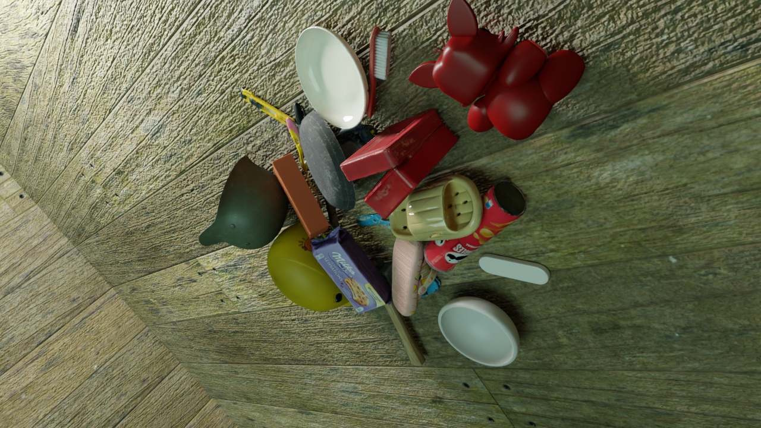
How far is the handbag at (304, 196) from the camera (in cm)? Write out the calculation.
Edges: (279, 157), (321, 234)
Physical size across the view ≈ 18.9 cm
Size in the image = √((321 − 279)² + (234 − 157)²) = 88 px
Focal length ≈ 550 px
Depth = focal length × physical size ÷ size in the image = 550 × 18.9 ÷ 88 = 118.1 cm
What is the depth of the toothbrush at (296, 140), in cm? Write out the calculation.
Edges: (288, 117), (307, 170)
Physical size across the view ≈ 11.9 cm
Size in the image = √((307 − 288)² + (170 − 117)²) = 56 px
Depth = focal length × physical size ÷ size in the image = 550 × 11.9 ÷ 56 = 116.9 cm
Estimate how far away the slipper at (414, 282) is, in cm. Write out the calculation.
Edges: (411, 241), (409, 316)
Physical size across the view ≈ 15.7 cm
Size in the image = √((411 − 409)² + (316 − 241)²) = 75 px
Depth = focal length × physical size ÷ size in the image = 550 × 15.7 ÷ 75 = 115.1 cm
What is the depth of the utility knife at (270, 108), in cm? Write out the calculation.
Edges: (241, 88), (293, 120)
Physical size across the view ≈ 12.6 cm
Size in the image = √((293 − 241)² + (120 − 88)²) = 61 px
Depth = focal length × physical size ÷ size in the image = 550 × 12.6 ÷ 61 = 113.6 cm
